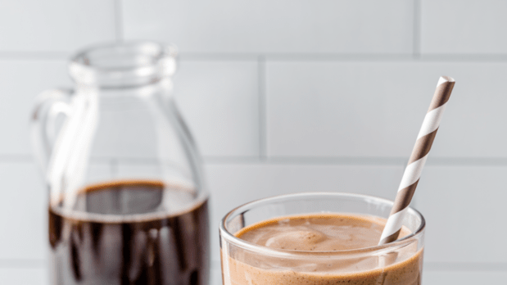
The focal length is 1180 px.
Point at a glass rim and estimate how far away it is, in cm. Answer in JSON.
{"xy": [314, 252], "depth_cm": 47.7}
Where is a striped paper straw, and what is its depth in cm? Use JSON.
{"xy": [418, 159], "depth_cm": 48.2}
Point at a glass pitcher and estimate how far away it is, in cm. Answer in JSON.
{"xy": [123, 207], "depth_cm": 65.9}
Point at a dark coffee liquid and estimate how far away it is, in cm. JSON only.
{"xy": [130, 269], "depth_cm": 65.7}
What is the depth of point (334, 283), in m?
0.480
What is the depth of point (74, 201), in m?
0.661
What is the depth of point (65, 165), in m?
0.668
